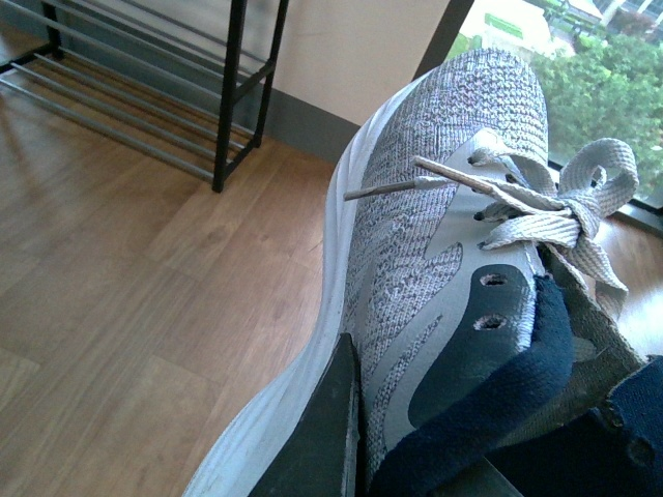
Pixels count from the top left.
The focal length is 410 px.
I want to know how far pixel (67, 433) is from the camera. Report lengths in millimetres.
525 mm
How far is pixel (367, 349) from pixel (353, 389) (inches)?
0.5 in
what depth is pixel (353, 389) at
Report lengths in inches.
3.0 in
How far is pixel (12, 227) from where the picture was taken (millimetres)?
675 mm
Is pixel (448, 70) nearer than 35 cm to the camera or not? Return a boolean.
True
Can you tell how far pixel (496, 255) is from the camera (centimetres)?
8.7 cm
